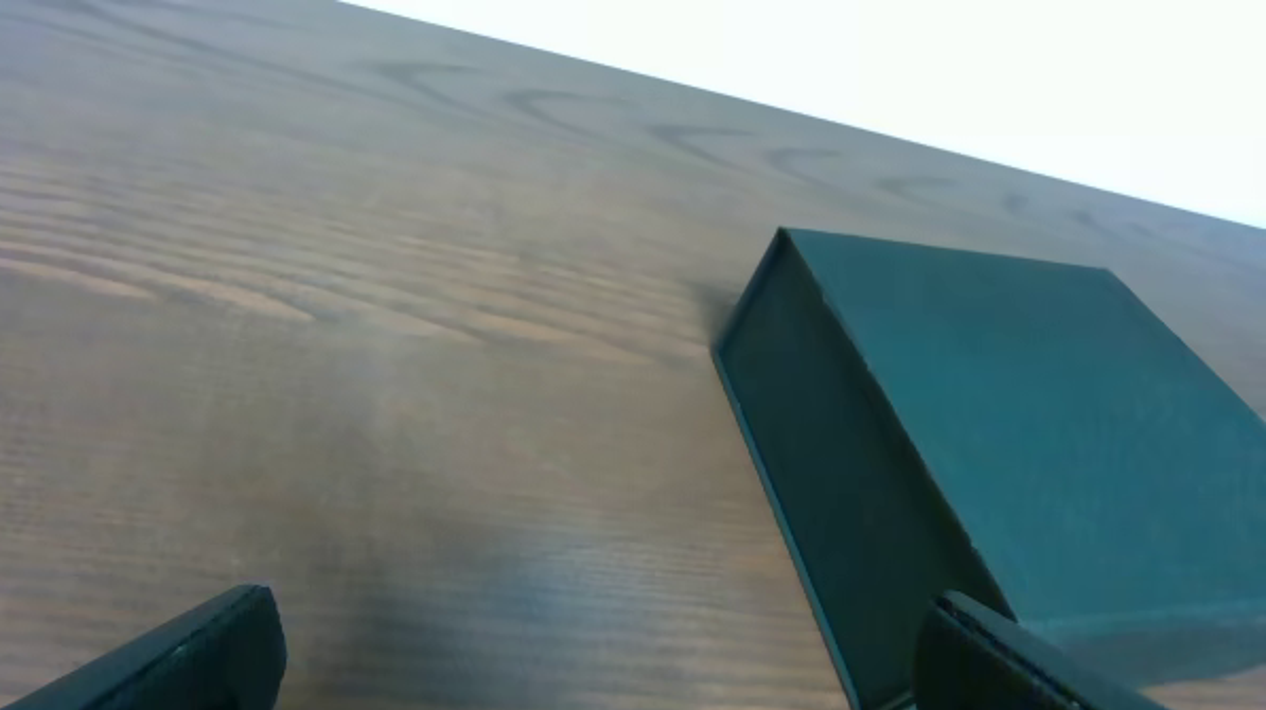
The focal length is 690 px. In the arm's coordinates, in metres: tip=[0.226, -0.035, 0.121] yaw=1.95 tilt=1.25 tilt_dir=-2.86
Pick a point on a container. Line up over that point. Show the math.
Container: at (991, 444)
Where the gripper would land: below the picture
Offset right in the picture ≈ 0.158 m
Offset up in the picture ≈ 0.107 m
Picture right, in the arm's axes = (cos(yaw), sin(yaw)) = (cos(1.95), sin(1.95)) = (-0.370, 0.929)
Picture up, in the arm's axes = (-sin(yaw), cos(yaw)) = (-0.929, -0.370)
Move = offset right · picture right + offset up · picture up = 0.158 · (-0.370, 0.929) + 0.107 · (-0.929, -0.370) = (-0.158, 0.107) m
Target = tip + move = (0.226, -0.035) + (-0.158, 0.107) = (0.068, 0.072) m
Length of the move = √((-0.158)² + 0.107²) = 0.191 m
Lined up before the move (within 0.02 m)? 0.191 ≥ 0.02, so no
